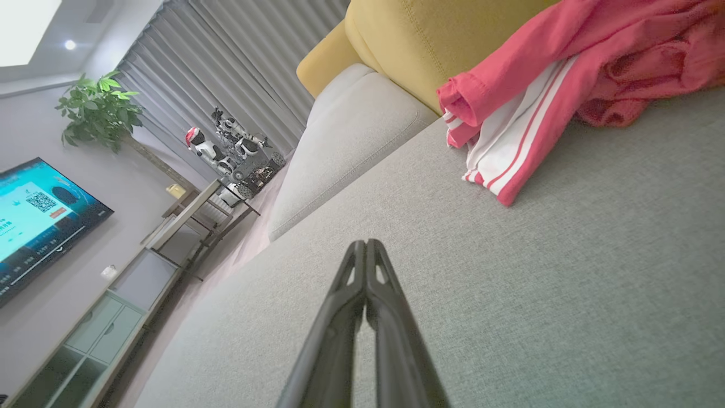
<question>Which of these is closer to the viewer: the low cabinet located at column 97, row 334 or the surface at column 483, row 101?</question>
<answer>surface at column 483, row 101</answer>
<question>Given the plant located at column 99, row 110 and the surface at column 134, row 257, return the one closer to the camera.</question>
<answer>surface at column 134, row 257</answer>
<question>What's the distance to the surface at column 628, row 390 from the camera position? I need it in centimetres.</question>
<answer>13</answer>
<question>I'd like the distance from the camera to the surface at column 574, row 50. I need it in centimetres.</question>
<answer>19</answer>
<question>Camera distance of the surface at column 181, row 131? I need it in centimetres.</question>
<answer>358</answer>
